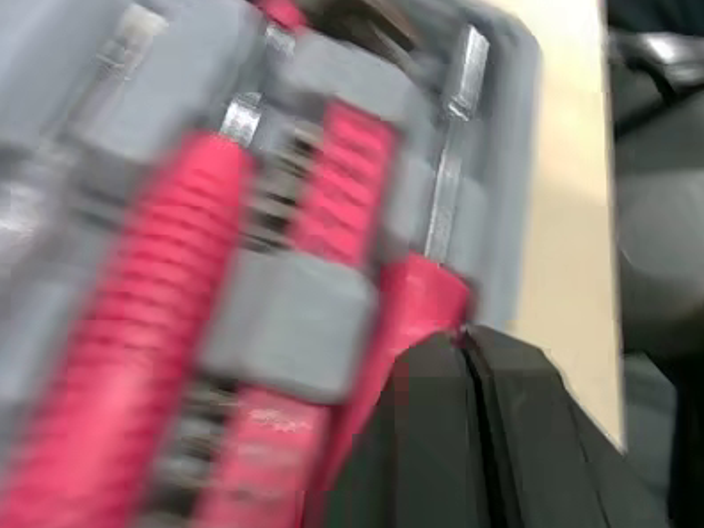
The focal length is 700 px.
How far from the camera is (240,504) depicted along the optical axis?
0.114m

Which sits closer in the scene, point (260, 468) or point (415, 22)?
point (260, 468)

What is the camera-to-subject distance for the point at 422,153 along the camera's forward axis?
17.3cm

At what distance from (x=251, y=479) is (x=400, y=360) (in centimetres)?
4.9

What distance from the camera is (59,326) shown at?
0.127 meters

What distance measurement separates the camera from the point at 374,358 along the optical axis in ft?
0.445

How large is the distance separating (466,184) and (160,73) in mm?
76

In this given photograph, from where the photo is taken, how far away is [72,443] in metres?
0.108

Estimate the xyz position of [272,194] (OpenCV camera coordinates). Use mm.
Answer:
(-17, -15, 155)

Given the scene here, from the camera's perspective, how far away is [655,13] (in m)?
0.802

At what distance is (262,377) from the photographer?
128 millimetres

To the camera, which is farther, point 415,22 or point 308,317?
point 415,22

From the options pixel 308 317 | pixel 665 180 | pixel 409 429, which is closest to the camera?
pixel 409 429

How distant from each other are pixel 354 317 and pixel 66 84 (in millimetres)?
76

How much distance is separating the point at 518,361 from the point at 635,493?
0.067ft

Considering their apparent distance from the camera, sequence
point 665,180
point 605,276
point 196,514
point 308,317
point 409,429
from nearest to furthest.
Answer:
point 409,429
point 196,514
point 308,317
point 605,276
point 665,180

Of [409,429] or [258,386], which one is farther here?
[258,386]

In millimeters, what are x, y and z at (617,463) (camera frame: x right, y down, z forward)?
(25, 19, 64)

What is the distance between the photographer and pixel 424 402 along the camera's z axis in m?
0.071

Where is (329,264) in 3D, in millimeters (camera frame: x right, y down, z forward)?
(-4, 0, 145)

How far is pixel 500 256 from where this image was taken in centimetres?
16.4

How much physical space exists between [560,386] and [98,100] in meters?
0.118

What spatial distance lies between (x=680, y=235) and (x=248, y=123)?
0.741 ft
